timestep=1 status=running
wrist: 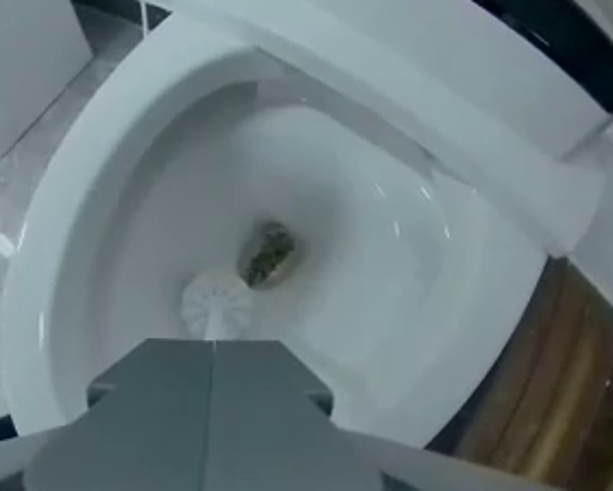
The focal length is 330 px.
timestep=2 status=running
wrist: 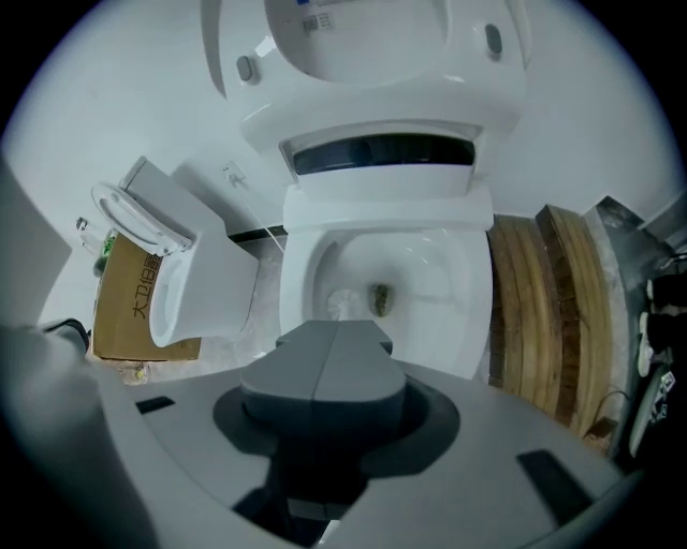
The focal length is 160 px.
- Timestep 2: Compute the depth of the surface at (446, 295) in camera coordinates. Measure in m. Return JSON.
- {"result_m": 0.313}
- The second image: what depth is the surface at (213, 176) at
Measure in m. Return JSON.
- {"result_m": 0.464}
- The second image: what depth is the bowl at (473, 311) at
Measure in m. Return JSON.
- {"result_m": 0.211}
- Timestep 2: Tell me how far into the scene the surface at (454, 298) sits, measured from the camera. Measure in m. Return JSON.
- {"result_m": 0.262}
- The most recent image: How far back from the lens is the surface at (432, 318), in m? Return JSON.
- {"result_m": 0.330}
